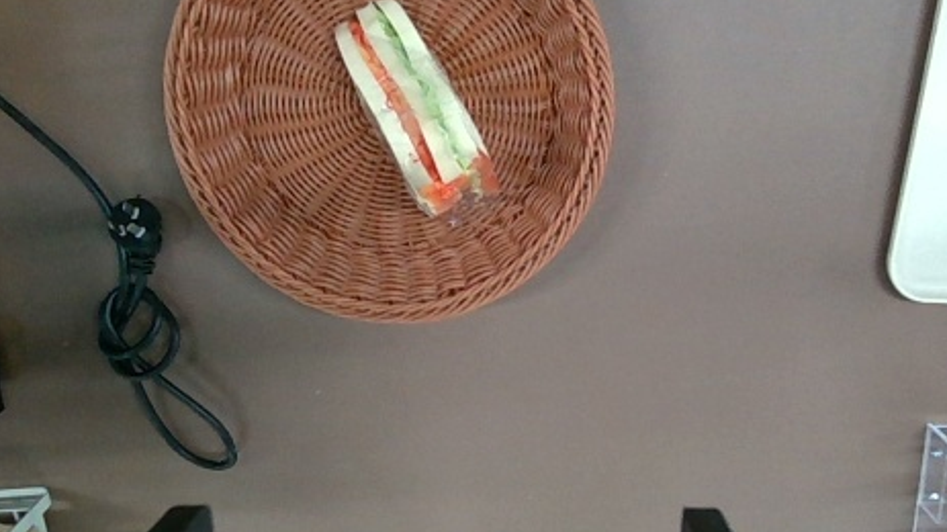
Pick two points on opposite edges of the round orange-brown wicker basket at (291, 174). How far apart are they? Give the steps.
Physical size: about 28.9 cm
Edges: (166, 94), (612, 94)
Apparent size = 612 - 166 = 446 px
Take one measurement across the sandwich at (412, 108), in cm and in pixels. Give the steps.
Physical size: about 5.2 cm
Edges: (376, 128), (452, 88)
Apparent size = sqrt((452 - 376)^2 + (128 - 88)^2) = 86 px
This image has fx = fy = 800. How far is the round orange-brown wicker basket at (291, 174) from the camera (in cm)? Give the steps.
Distance = focal length * physical size / apparent size = 800 * 28.9 / 446 = 51.8 cm
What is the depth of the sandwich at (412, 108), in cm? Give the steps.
Distance = focal length * physical size / apparent size = 800 * 5.2 / 86 = 48.4 cm
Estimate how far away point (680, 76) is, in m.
0.567
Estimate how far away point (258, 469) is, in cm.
65.2
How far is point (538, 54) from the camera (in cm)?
54.9
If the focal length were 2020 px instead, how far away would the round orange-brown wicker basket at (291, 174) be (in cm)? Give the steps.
Distance = focal length * physical size / apparent size = 2020 * 28.9 / 446 = 130.9 cm
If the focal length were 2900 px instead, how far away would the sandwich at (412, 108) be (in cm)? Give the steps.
Distance = focal length * physical size / apparent size = 2900 * 5.2 / 86 = 175.3 cm
